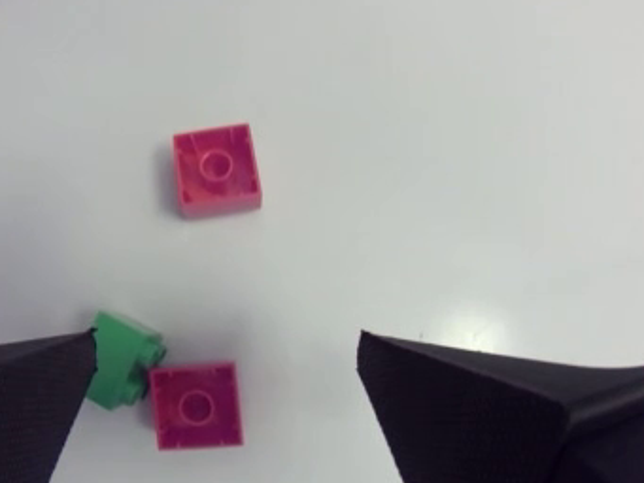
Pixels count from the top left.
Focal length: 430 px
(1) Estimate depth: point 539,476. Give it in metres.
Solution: The camera is 0.05 m from point 539,476.
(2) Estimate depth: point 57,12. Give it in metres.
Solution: The camera is 0.19 m from point 57,12.
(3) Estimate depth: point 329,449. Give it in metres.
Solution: The camera is 0.17 m from point 329,449.
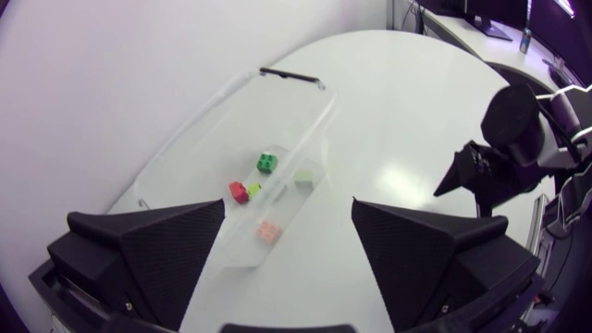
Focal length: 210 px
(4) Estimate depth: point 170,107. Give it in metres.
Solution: The camera is 0.50 m from point 170,107.
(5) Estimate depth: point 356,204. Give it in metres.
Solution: The camera is 0.10 m from point 356,204.
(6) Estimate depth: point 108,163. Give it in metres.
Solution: The camera is 0.42 m from point 108,163.
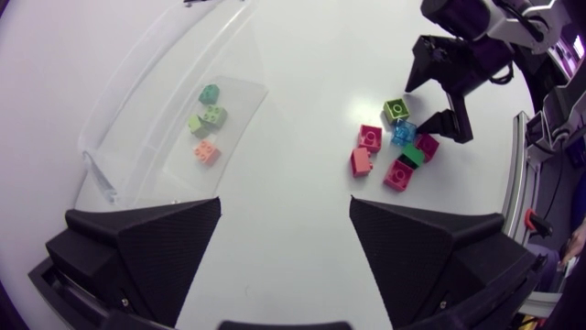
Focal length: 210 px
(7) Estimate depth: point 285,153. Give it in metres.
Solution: The camera is 0.31 m from point 285,153.
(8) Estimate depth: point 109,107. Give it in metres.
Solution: The camera is 0.22 m from point 109,107.
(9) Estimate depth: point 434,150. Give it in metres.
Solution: The camera is 0.25 m from point 434,150.
